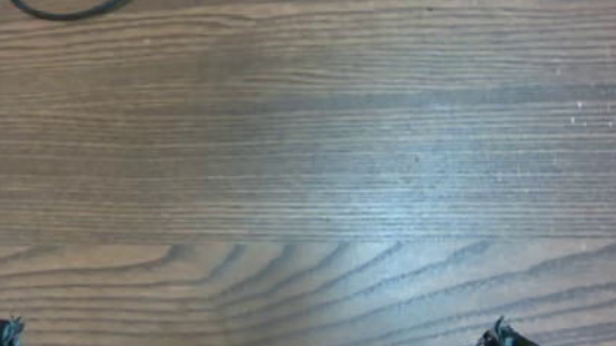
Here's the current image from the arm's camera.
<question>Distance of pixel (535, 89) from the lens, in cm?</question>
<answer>30.3 centimeters</answer>
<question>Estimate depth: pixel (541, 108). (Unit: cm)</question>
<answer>30.0 centimeters</answer>
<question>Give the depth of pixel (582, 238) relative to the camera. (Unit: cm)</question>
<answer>28.2 centimeters</answer>
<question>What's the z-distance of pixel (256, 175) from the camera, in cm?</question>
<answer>29.6 centimeters</answer>
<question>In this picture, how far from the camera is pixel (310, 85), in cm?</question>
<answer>30.9 centimeters</answer>
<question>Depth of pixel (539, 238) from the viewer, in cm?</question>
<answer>28.3 centimeters</answer>
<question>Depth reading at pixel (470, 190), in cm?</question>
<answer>29.0 centimeters</answer>
